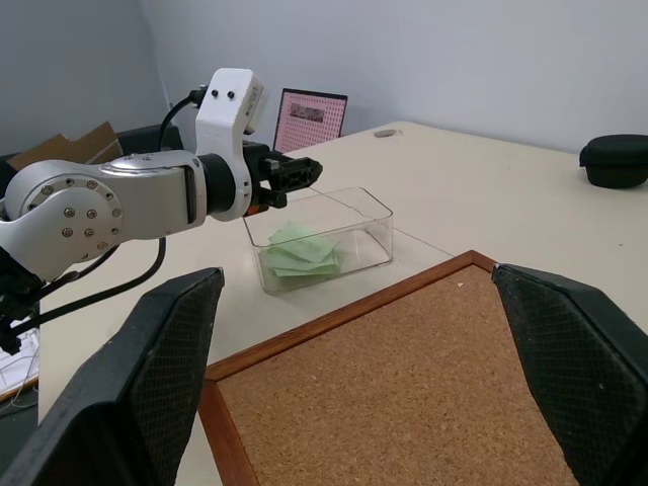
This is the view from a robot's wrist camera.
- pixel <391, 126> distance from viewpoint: 94.8 cm
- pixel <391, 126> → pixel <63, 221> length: 83.3 cm
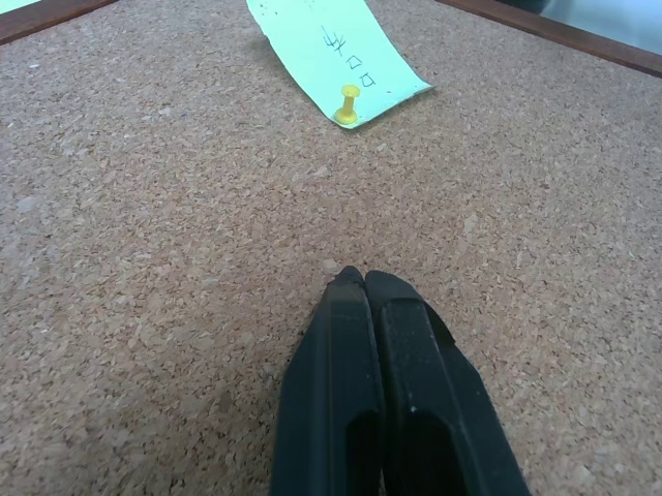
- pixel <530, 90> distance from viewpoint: 17.2 cm
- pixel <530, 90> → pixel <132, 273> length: 17.0 cm
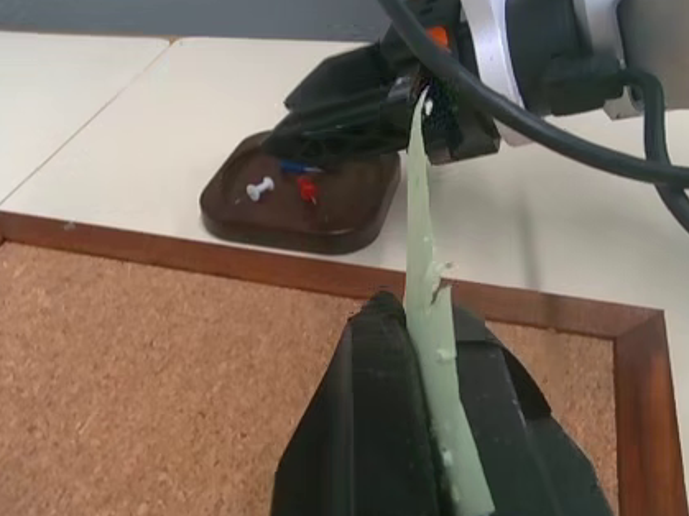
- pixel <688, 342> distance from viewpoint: 23.9 cm
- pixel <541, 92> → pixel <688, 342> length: 10.9 cm
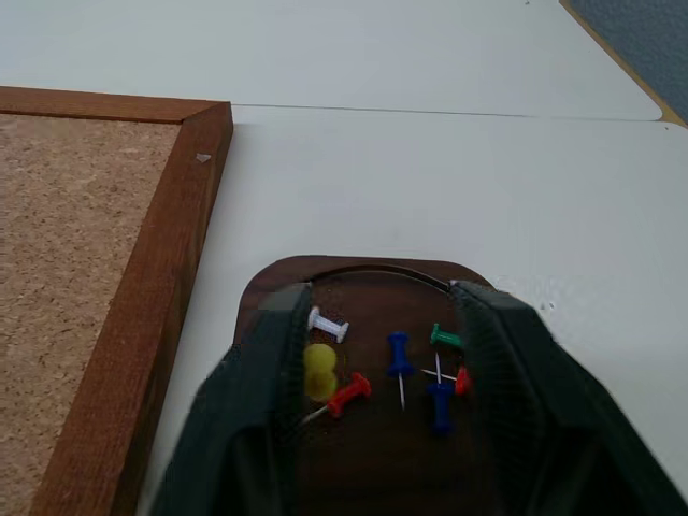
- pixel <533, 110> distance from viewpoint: 25.5 cm
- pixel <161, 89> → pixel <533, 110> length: 21.6 cm
